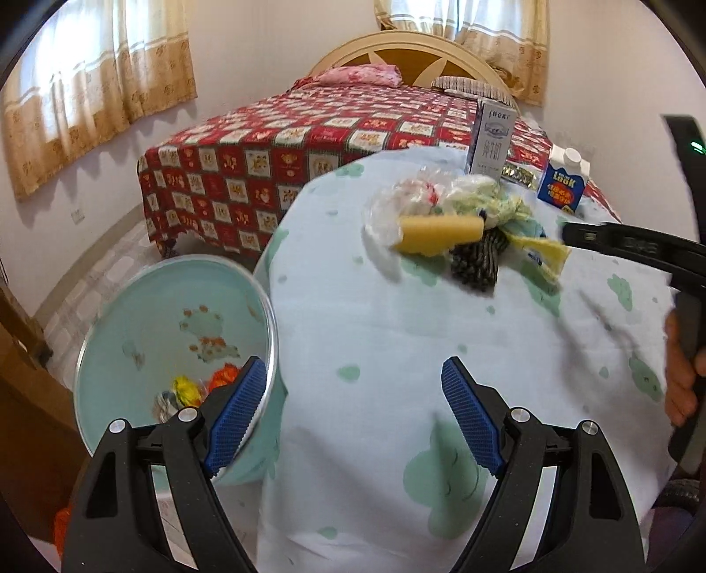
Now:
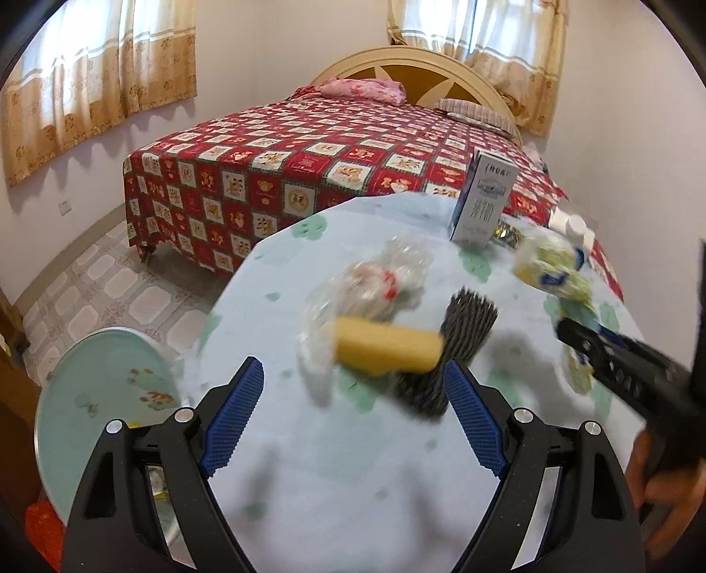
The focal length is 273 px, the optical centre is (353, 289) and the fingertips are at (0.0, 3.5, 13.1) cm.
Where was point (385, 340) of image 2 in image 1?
[439, 222]
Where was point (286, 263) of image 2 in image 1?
[336, 192]
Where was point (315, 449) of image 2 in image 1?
[396, 312]
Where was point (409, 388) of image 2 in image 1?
[463, 260]
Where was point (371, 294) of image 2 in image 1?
[418, 197]
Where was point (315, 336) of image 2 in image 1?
[379, 225]
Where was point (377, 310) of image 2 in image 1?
[424, 211]
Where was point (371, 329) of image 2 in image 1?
[425, 217]
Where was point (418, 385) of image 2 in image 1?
[470, 257]
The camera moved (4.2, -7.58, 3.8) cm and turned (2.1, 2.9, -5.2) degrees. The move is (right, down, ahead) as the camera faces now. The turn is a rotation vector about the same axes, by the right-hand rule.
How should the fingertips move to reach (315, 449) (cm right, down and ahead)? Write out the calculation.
Match in image 1: (396, 312)
Lens distortion: too large to triangulate
Estimated depth ≈ 15.0 cm
Right of the camera ≈ -2.4 cm
Down from the camera ≈ 10.1 cm
Offset = (right, down, depth) - fingertips = (-2.4, 10.1, 15.0) - (0.0, 3.5, 13.1) = (-2.4, 6.6, 1.9) cm
Between the fingers? no
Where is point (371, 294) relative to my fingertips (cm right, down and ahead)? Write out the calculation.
Match in image 1: (418, 197)
Lens distortion: small
With the camera's turn undone = (418, 197) rotated by (-2.1, -2.9, 5.2) degrees = (410, 214)
Disparity in y = 214 - 294 = -80 px
Pixels from centre = 214 - 289 = -75 px
Depth = (focal length × move down - pixels from centre × move ahead) / disparity = (273 × (-7.58) - (-75) × 3.8) / (-80) = (-2069.34 - (-285)) / (-80) = -1784.34 / (-80) = 22.3 cm
Right of the camera = (x - centre x) × depth / focal length = (371 - 353) × 22.3 / 273 = 1.5 cm
Down from the camera = (y - centre y) × depth / focal length = (294 - 289) × 22.3 / 273 = 0.4 cm
Offset = (right, down, depth) - fingertips = (1.5, 0.4, 22.3) - (0.0, 3.5, 13.1) = (1.5, -3.1, 9.2) cm
Between the fingers? no
